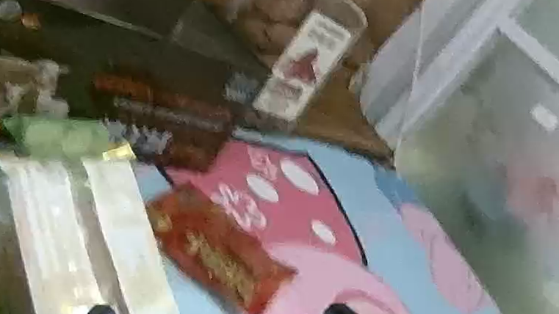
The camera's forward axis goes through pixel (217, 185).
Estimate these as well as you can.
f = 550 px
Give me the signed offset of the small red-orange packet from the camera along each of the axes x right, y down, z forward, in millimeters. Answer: -18, 24, 305
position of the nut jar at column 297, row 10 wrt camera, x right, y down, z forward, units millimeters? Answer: 55, -144, 422
